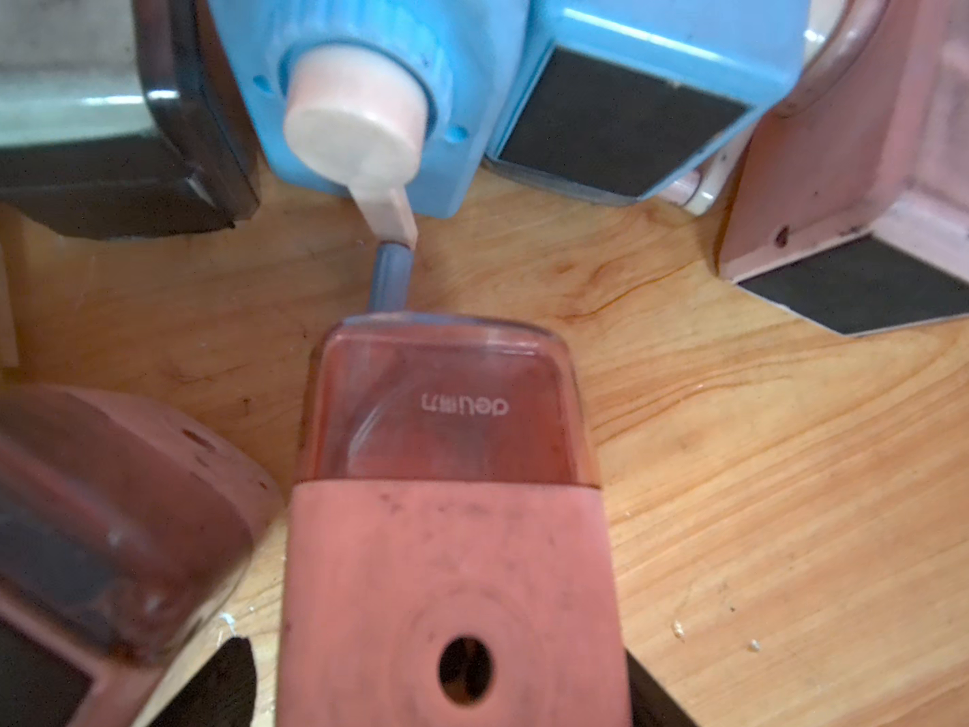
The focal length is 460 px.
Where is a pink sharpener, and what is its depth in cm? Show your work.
Position in the image: (447, 538)
Edge pixels: (286, 556), (610, 556)
Span in the image = 610 - 286 = 324 px
Physical span ≈ 4.9 cm
Distance from the camera = focal length · physical span / span in the image = 460 · 4.9 / 324 = 7.0 cm
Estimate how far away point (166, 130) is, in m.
0.091
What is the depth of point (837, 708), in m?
0.154
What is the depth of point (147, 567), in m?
0.063
